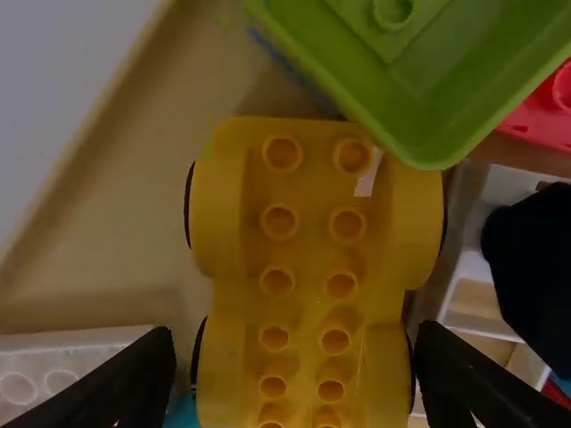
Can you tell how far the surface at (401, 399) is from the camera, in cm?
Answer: 7.9
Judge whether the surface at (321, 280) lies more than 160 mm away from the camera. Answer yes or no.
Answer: No
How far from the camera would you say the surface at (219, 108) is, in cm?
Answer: 10.0
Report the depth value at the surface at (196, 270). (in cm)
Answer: 11.5
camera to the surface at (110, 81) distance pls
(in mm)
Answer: 97
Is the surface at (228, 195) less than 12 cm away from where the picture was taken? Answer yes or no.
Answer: Yes
